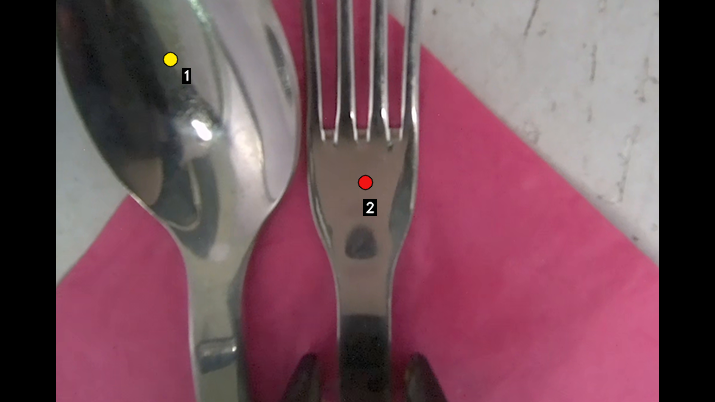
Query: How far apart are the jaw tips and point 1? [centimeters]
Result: 7.7
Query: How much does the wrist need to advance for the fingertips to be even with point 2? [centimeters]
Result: 1.2
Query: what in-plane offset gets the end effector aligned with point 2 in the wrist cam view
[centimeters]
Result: 0.1 to the right and 4.4 up
